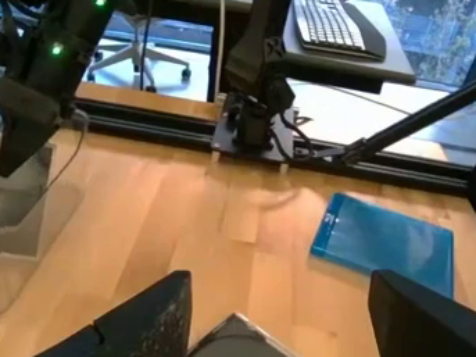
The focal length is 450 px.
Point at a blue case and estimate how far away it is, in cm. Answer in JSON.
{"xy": [372, 238], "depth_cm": 59.0}
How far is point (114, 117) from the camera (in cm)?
75.1
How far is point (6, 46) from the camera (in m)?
0.399
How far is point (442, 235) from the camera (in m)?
0.610
